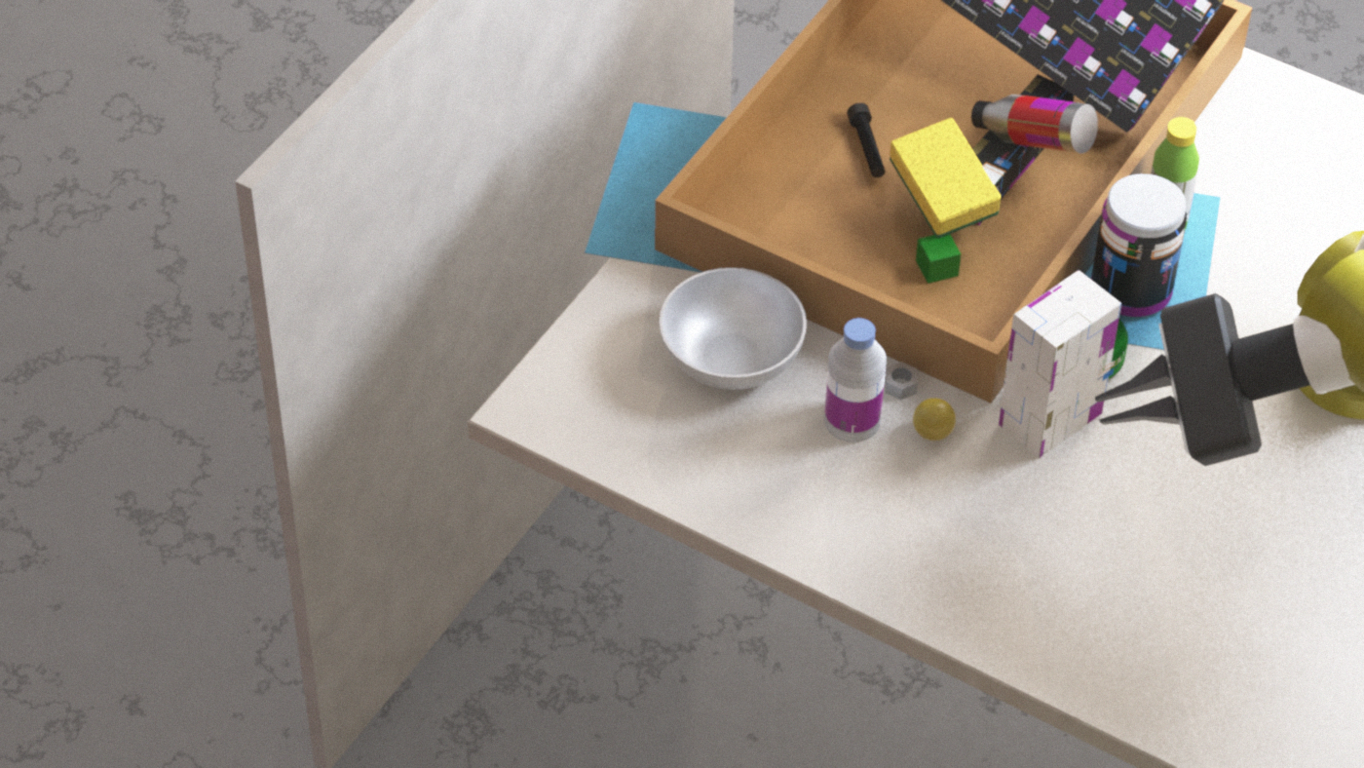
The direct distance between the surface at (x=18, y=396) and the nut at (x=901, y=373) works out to 1.5 metres.
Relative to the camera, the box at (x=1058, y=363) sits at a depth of 3.0 metres.
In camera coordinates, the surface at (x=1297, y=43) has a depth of 4.7 metres.
